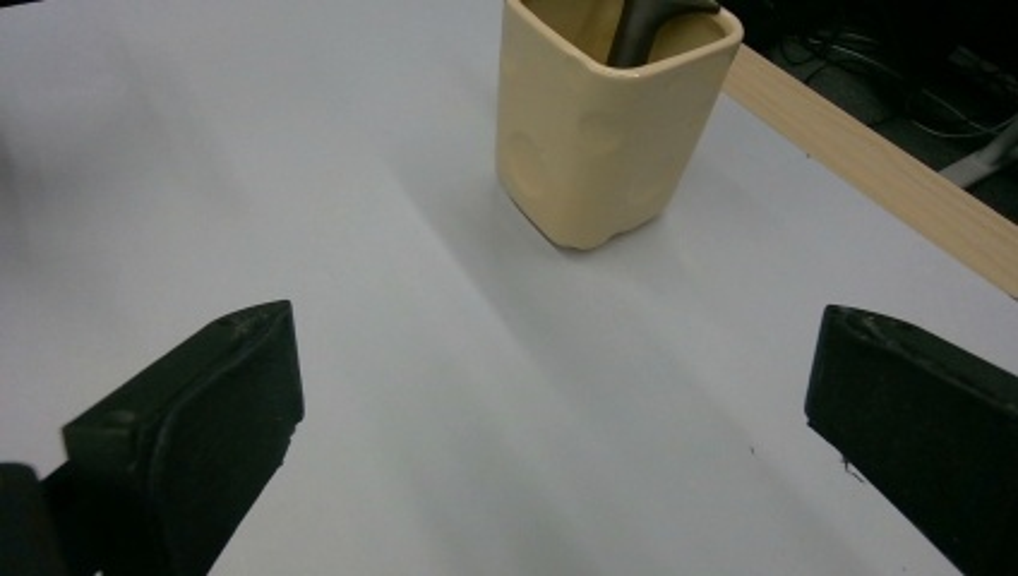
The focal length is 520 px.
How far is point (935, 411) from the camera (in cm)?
6.8
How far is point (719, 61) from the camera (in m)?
0.210
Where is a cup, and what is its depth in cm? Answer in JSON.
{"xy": [599, 123], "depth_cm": 20.5}
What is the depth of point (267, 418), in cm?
7.6
